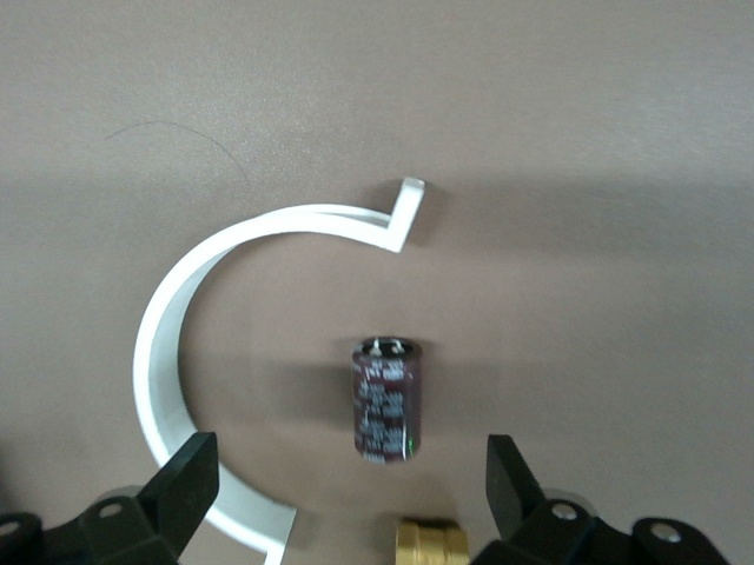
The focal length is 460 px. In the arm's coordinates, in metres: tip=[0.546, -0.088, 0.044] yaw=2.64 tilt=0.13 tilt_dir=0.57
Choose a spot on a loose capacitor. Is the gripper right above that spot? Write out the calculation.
Loose capacitor: at (385, 400)
Where the gripper would land: (360, 424)
Offset right in the image ~ 0.012 m
Offset up in the image ~ 0.012 m
Image right, in the arm's axes = (cos(yaw), sin(yaw)) = (cos(2.64), sin(2.64)) = (-0.877, 0.481)
Image up, in the arm's axes = (-sin(yaw), cos(yaw)) = (-0.481, -0.877)
Move = offset right * image right + offset up * image up = 0.012 * (-0.877, 0.481) + 0.012 * (-0.481, -0.877) = (-0.016, -0.005) m
Target = tip + move = (0.546, -0.088) + (-0.016, -0.005) = (0.530, -0.093) m
Length of the move = sqrt((-0.016)**2 + (-0.005)**2) = 0.017 m
Lined up (within 0.02 m)? 0.017 < 0.02, so yes
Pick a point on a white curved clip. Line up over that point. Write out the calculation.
White curved clip: at (172, 341)
Where the gripper would land: (360, 424)
Offset right in the image ~ -0.088 m
Offset up in the image ~ 0.028 m
Image right, in the arm's axes = (cos(yaw), sin(yaw)) = (cos(2.64), sin(2.64)) = (-0.877, 0.481)
Image up, in the arm's axes = (-sin(yaw), cos(yaw)) = (-0.481, -0.877)
Move = offset right * image right + offset up * image up = -0.088 * (-0.877, 0.481) + 0.028 * (-0.481, -0.877) = (0.064, -0.067) m
Target = tip + move = (0.546, -0.088) + (0.064, -0.067) = (0.610, -0.155) m
Length of the move = sqrt(0.064**2 + (-0.067)**2) = 0.093 m
Lined up to begin with (within 0.02 m)? 0.093 >= 0.02, so no
